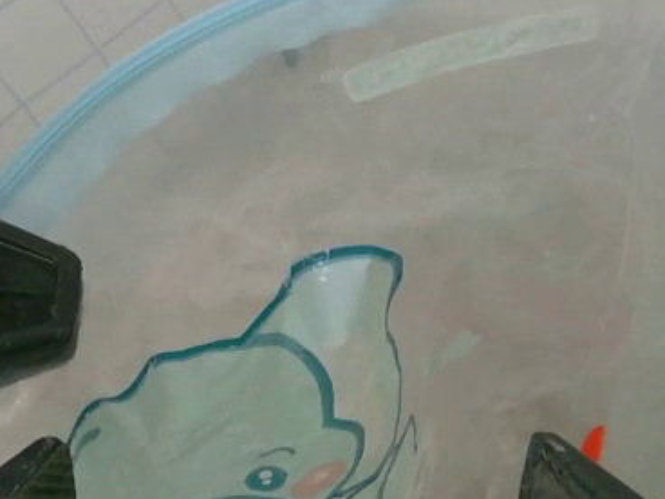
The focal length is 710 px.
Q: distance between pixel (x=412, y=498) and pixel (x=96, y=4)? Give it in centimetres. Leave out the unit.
48.6
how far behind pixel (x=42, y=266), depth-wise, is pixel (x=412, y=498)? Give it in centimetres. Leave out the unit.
27.1
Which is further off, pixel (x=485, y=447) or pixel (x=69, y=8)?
pixel (x=69, y=8)
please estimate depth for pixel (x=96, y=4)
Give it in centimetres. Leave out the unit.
60.6
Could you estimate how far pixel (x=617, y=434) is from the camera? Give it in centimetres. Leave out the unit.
35.5
